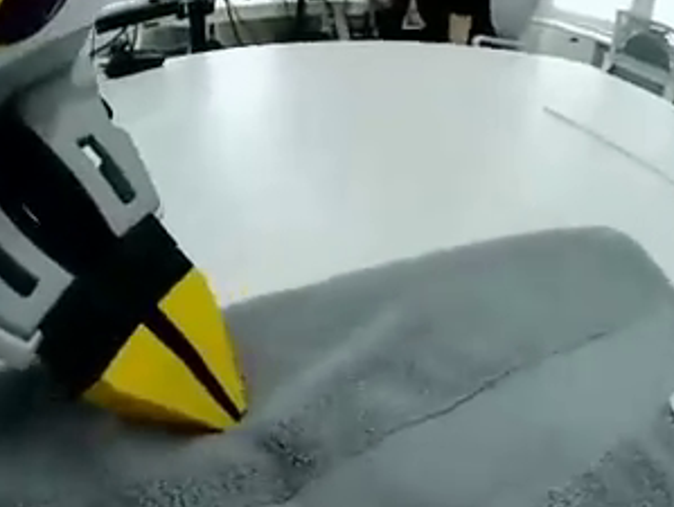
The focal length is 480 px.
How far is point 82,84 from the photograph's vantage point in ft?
0.45

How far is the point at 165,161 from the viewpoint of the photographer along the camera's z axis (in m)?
0.35

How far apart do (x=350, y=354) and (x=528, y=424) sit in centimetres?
6.8

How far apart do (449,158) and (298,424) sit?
0.27m

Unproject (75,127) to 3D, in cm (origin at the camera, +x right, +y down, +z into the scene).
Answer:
(-8.4, -4.4, 13.4)

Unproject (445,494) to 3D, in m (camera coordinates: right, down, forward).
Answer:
(0.030, 0.069, 0.122)

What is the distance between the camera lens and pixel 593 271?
217mm

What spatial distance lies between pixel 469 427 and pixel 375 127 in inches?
12.64

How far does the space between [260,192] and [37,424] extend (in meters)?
0.19

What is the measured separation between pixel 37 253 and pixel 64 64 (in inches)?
2.47

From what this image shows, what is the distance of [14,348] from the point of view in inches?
4.04

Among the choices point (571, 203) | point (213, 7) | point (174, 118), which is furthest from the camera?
point (213, 7)

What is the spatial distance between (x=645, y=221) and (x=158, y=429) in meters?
0.35

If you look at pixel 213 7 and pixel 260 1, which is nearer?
pixel 213 7

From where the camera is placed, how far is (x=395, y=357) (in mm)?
168

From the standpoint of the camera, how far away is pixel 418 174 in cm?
33.3

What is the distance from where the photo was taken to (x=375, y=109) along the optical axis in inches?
18.38

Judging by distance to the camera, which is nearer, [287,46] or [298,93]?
[298,93]

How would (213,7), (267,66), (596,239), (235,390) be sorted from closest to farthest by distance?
(235,390) < (596,239) < (267,66) < (213,7)

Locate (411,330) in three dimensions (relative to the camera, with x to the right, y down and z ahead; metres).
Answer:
(0.028, 0.029, 0.178)

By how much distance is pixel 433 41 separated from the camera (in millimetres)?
2124

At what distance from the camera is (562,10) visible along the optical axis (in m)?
4.42

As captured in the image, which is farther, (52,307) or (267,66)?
(267,66)
